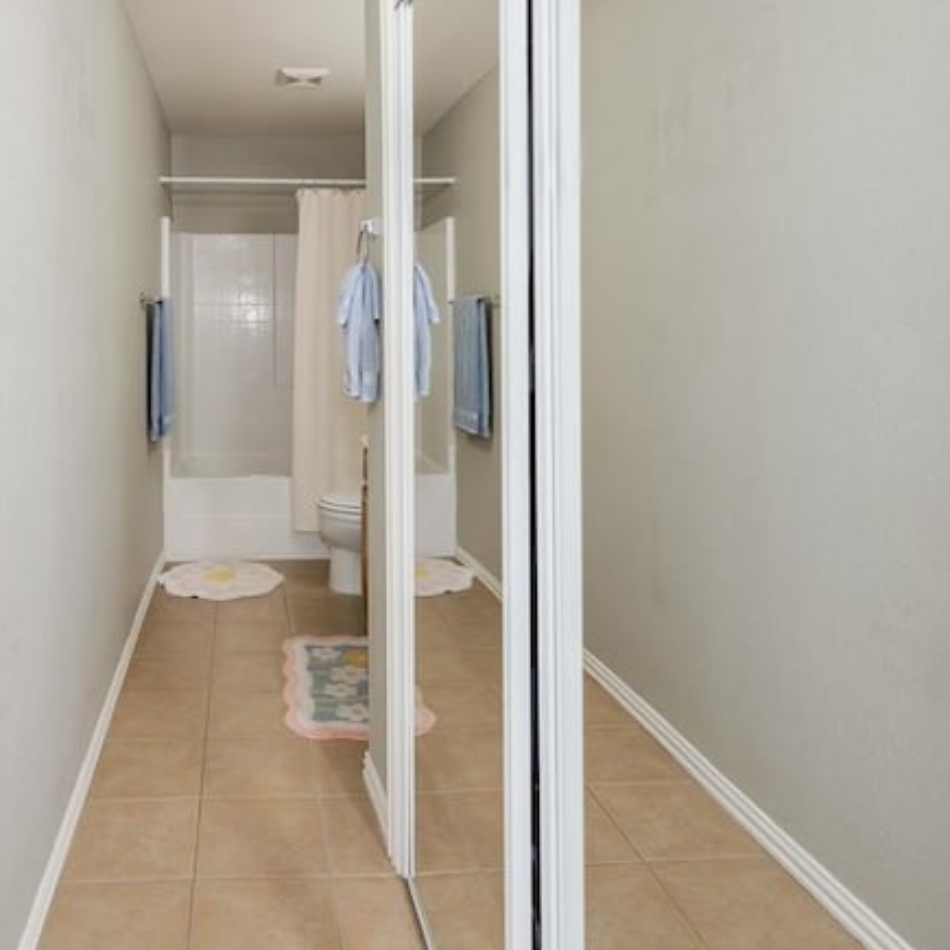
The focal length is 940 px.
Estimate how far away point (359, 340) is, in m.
2.527
